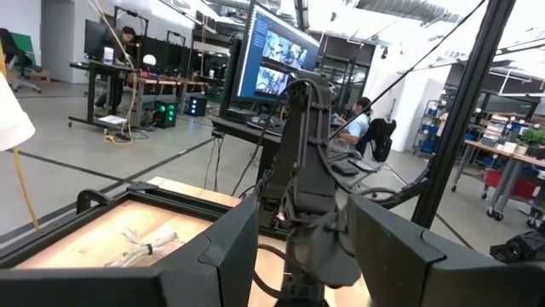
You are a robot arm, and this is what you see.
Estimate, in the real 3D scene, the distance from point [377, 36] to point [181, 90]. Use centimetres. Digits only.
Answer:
409.9
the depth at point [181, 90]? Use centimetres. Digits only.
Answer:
572.6
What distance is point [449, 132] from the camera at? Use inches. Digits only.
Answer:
23.3
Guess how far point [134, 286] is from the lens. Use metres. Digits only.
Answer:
0.035
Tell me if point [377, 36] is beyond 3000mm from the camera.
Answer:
yes
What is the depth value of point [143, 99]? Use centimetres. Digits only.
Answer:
456.6
